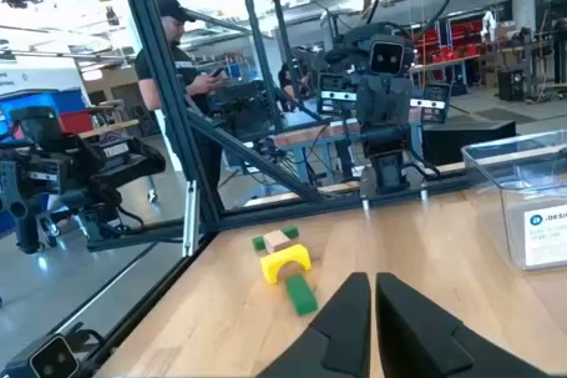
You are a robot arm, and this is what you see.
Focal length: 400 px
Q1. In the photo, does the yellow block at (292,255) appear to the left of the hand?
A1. yes

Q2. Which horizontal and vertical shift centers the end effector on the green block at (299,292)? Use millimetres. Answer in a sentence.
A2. Depth aside, aligning with the green block at (299,292) needs a move of 58 millimetres to the left and 191 millimetres down.

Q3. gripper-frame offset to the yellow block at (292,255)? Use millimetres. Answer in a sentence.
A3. The TCP reaches the yellow block at (292,255) after a tool-frame translation of 74 millimetres to the left, 178 millimetres down and 396 millimetres forward.

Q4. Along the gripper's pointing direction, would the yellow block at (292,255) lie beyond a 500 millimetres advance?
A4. no

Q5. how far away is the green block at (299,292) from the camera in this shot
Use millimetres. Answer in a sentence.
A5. The range from the camera to the green block at (299,292) is 477 millimetres.

